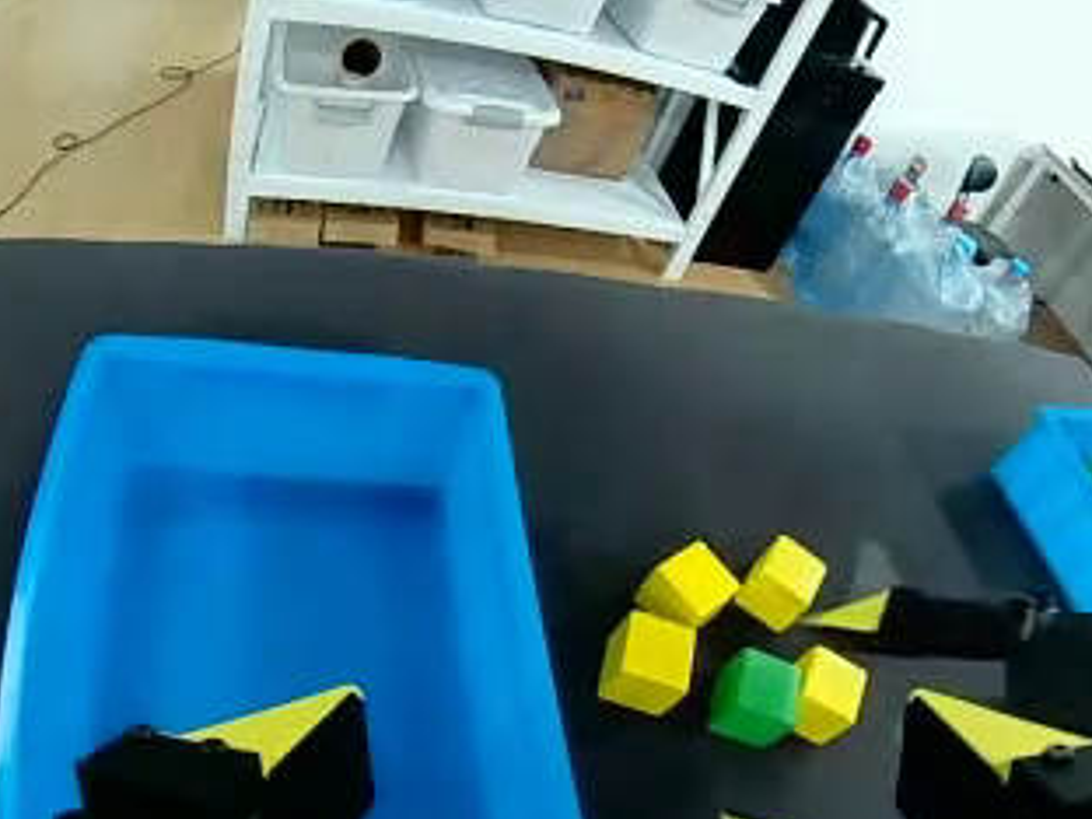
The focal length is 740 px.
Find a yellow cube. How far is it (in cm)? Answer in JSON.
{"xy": [649, 652], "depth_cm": 29.0}
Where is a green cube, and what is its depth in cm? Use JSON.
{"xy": [757, 687], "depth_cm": 29.8}
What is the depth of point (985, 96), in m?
2.139
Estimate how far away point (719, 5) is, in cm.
136.9
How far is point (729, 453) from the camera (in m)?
0.434
